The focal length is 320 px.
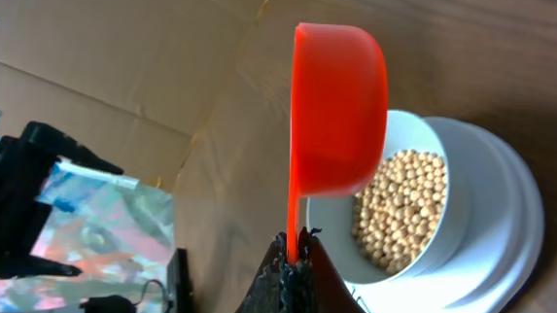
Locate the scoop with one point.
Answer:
(337, 109)

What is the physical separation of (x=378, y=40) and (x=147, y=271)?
1144mm

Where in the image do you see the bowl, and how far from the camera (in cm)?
[417,201], 21.6 cm

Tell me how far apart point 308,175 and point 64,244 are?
3.920ft

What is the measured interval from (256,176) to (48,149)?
313mm

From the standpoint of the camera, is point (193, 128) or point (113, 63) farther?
point (193, 128)

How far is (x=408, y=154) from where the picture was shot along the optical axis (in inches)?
9.35

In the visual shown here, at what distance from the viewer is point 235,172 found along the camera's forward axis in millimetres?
632

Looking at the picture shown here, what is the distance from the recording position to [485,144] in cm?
20.0

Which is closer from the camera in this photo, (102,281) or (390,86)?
(390,86)

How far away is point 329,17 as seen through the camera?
53.2 centimetres

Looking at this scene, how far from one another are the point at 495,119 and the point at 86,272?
126.7 cm

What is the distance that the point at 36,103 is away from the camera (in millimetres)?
826

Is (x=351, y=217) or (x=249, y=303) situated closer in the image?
(x=249, y=303)

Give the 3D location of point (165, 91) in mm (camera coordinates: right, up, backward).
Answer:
(-323, 186, -907)

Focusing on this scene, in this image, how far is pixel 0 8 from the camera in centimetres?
72.5

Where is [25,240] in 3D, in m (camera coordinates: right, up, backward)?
(-0.231, -0.077, -0.293)

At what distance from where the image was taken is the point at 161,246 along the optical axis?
114.5 centimetres

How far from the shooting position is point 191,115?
95.8 cm
